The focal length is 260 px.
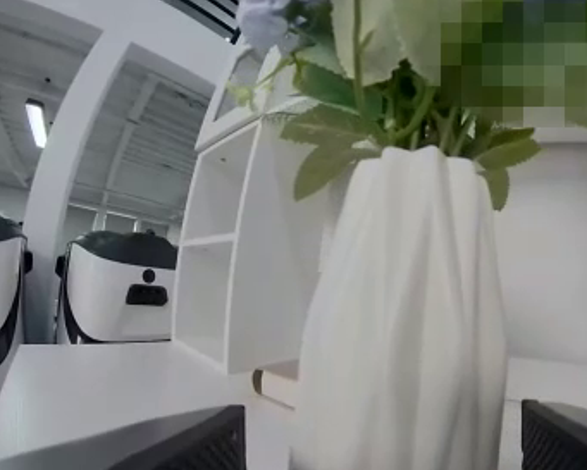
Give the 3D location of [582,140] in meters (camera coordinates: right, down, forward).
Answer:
(0.515, -0.219, 0.291)

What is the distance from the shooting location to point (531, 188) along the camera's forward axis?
0.37 m

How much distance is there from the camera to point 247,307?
1.636ft

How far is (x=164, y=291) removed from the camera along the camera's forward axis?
1085 mm

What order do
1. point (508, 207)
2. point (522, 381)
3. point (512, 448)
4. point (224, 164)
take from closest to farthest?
point (512, 448) < point (522, 381) < point (508, 207) < point (224, 164)

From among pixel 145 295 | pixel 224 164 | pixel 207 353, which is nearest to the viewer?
pixel 207 353

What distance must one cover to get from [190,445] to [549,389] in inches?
20.33

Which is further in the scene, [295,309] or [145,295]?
[145,295]

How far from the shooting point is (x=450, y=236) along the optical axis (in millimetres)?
75

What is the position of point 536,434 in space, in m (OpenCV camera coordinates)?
(0.087, 0.076, 0.050)

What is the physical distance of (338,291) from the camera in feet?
0.23

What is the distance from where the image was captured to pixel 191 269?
2.310 feet

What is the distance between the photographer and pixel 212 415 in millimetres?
90

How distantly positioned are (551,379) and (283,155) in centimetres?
68.8

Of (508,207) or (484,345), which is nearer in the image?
(484,345)

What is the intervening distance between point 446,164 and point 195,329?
73.4 centimetres

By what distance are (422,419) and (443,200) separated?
2.77 inches

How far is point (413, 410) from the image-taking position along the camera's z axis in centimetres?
5.3

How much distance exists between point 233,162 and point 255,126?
0.18 meters

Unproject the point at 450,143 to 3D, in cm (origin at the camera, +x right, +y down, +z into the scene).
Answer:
(5.6, -3.7, 8.6)

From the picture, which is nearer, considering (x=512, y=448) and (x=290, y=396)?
(x=512, y=448)

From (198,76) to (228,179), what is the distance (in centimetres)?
159.3

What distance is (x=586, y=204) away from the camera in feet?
0.93
